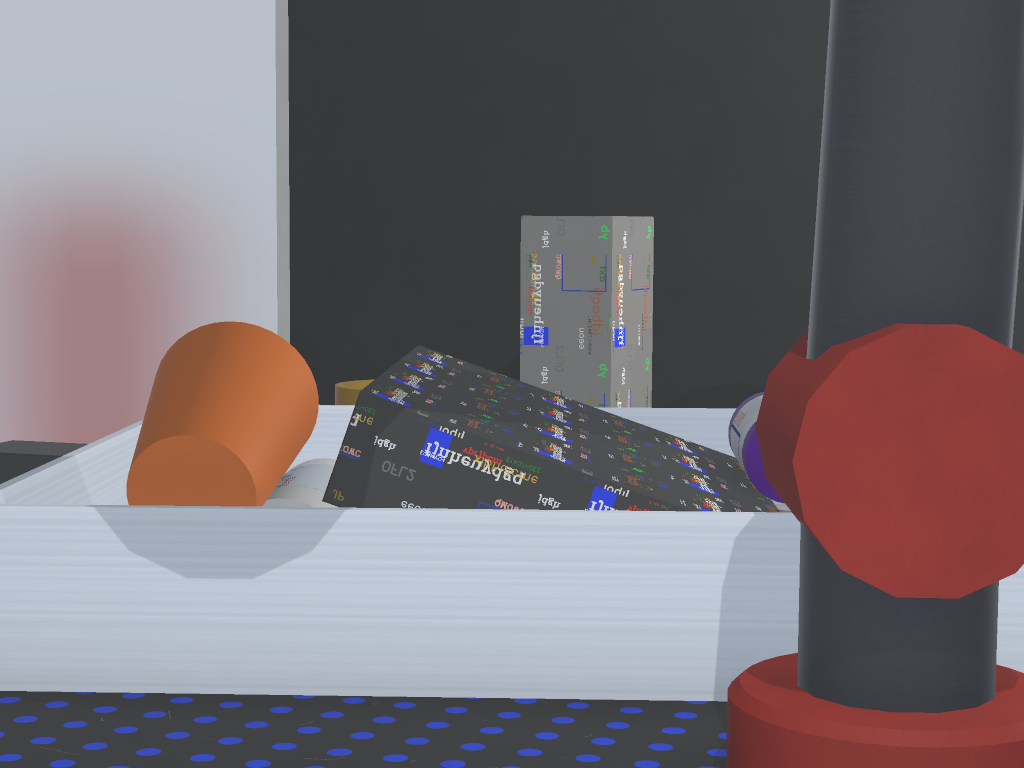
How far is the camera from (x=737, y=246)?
1.371m

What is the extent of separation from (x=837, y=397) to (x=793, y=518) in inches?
6.44

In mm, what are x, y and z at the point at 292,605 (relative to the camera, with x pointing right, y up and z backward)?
(-87, -88, -692)

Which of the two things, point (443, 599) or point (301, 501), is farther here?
point (301, 501)

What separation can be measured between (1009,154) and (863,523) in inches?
4.88

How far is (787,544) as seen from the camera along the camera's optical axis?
683mm

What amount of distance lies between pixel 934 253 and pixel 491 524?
0.226 meters

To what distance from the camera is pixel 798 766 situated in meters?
0.542

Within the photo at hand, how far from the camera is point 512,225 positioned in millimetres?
1426

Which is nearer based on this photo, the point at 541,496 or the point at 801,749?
the point at 801,749

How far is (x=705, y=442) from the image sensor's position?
3.532ft

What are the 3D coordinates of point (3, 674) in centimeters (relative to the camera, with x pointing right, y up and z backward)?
(-20.4, -11.7, -69.8)

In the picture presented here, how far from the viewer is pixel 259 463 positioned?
2.431 feet

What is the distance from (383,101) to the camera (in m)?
1.451

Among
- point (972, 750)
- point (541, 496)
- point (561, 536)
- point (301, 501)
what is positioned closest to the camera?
point (972, 750)

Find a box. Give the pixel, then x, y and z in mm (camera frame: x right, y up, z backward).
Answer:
(588, 308), at (52, 52, -1192)

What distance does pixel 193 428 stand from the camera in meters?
0.729

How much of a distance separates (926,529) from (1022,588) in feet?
0.567
